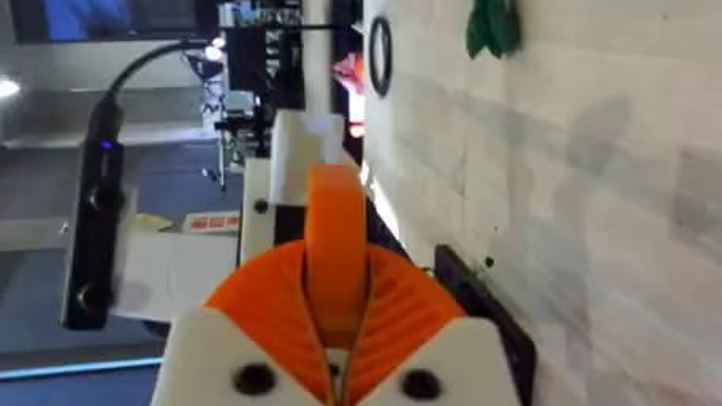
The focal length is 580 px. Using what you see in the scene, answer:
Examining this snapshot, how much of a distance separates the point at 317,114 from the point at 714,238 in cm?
18.4

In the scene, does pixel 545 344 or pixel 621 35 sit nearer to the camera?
pixel 621 35

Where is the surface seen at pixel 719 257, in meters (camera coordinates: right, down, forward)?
(0.146, 0.023, 0.246)

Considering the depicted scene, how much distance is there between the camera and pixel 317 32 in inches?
95.35

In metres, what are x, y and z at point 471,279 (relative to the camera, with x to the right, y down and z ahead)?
(0.094, 0.066, 0.502)

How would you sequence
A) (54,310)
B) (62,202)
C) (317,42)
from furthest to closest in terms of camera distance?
(62,202) > (54,310) > (317,42)

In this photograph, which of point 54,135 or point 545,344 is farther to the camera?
point 54,135

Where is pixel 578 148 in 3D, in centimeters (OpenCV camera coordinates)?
(12.5, -3.1, 34.4)

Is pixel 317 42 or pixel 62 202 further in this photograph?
pixel 62 202

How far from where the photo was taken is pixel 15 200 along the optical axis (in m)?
5.434

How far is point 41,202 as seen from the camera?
5413mm

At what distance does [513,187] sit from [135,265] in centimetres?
26.8

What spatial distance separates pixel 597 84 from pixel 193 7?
22.476 ft

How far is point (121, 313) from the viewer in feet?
1.196

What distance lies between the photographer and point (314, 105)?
8.650ft

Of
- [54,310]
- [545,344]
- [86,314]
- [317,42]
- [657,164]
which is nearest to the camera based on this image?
[657,164]

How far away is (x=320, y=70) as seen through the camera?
2380mm

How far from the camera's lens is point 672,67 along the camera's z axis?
268mm

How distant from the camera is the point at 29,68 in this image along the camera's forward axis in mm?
6727

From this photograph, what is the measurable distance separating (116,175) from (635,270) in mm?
320

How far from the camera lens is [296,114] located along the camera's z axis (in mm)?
290

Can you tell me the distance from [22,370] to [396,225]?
3284 millimetres

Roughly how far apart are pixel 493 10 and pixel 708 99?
19.1 centimetres
